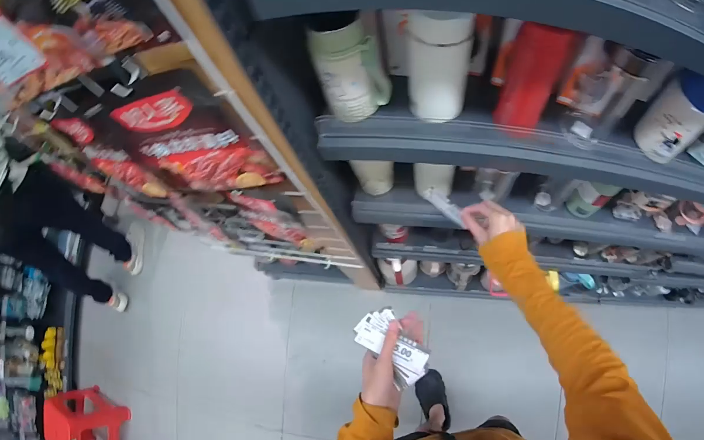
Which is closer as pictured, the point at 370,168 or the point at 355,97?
the point at 355,97

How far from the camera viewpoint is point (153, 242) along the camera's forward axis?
5.730 feet

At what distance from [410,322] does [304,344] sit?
44.25 inches

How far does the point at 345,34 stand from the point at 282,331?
1.396 meters

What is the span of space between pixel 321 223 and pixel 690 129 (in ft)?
1.845

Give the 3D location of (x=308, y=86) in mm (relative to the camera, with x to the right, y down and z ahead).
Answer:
(-58, -168, 430)

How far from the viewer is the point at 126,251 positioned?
5.552 ft

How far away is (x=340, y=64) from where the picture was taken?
0.365 m

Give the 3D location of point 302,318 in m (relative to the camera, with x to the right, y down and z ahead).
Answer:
(-0.223, 0.422, 1.518)

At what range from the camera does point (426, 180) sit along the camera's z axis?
64.5cm

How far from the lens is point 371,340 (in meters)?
0.466

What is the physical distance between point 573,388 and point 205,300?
1.561 metres

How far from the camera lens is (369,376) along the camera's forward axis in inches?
17.53

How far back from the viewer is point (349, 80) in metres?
0.390

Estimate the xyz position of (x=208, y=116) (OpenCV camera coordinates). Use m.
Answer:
(-0.137, -0.100, 0.310)

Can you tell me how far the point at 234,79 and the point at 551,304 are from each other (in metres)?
0.461

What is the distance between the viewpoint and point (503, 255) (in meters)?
0.476

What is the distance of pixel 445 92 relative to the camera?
0.402 meters

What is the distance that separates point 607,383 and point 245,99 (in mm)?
482
